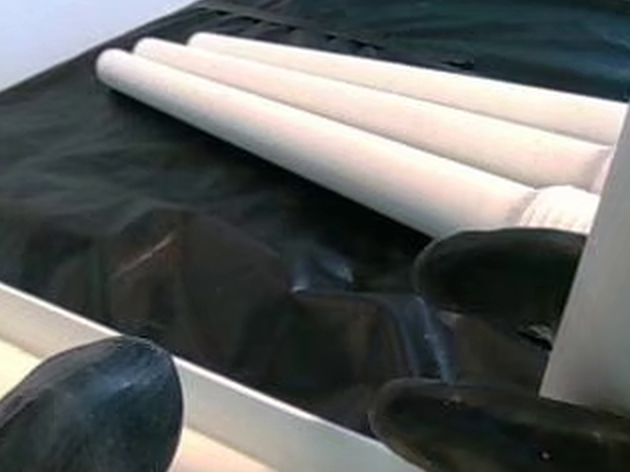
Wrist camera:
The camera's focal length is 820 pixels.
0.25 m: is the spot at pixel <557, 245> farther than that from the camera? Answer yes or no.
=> No.
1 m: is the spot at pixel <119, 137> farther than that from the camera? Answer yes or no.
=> No.
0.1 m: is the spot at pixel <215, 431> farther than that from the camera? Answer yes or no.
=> Yes.
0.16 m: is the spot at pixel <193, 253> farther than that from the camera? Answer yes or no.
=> Yes.
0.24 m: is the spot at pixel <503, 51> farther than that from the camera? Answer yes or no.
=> Yes.
